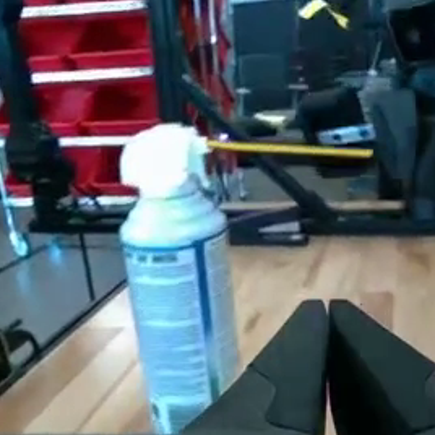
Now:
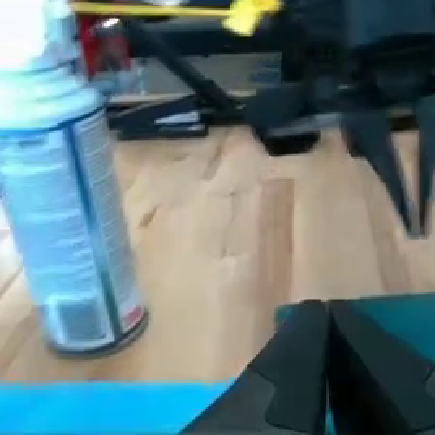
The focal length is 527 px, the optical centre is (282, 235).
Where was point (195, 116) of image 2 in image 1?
[297, 226]
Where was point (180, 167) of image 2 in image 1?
[282, 275]
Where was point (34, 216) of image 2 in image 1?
[159, 323]
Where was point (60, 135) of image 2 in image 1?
[192, 252]
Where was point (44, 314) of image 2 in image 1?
[155, 415]
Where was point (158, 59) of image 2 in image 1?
[262, 169]
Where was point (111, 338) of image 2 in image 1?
out of view
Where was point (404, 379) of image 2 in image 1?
on the gripper
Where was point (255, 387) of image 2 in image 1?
on the gripper
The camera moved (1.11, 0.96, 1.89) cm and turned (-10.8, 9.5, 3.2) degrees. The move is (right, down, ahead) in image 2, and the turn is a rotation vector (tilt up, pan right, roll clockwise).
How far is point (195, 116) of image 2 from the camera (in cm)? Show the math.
Same point in image 1: (297, 226)
Lens distortion: small
Without the rotation = (297, 226) rotated by (10.8, -9.5, -3.2) degrees = (205, 126)
Shift in x = 205 - 195 = 10 px
Pixels from centre = 205 - 282 = -77 px
Depth = (focal length * move right - pixels from centre * move ahead) / shift = (527 * 1.11 - (-77) * 1.89) / 10 = (584.97 - (-145.53)) / 10 = 730.5 / 10 = 73.0 cm
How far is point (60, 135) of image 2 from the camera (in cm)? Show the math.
Same point in image 1: (192, 252)
Lens distortion: small
Without the rotation = (192, 252) rotated by (10.8, -9.5, -3.2) degrees = (95, 158)
Shift in x = 95 - 60 = 35 px
Pixels from centre = 95 - 282 = -187 px
Depth = (focal length * move right - pixels from centre * move ahead) / shift = (527 * 1.11 - (-187) * 1.89) / 35 = (584.97 - (-353.43)) / 35 = 938.4 / 35 = 26.8 cm
